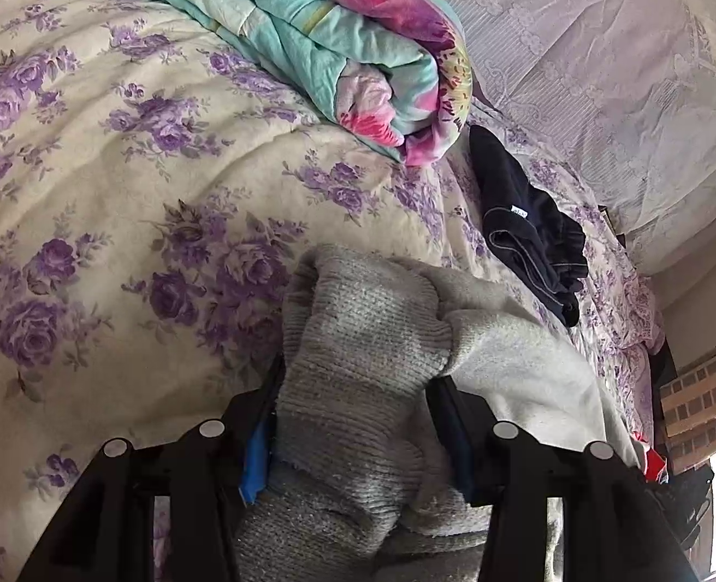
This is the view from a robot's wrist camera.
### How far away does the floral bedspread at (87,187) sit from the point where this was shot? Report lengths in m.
Somewhere near 0.089 m.

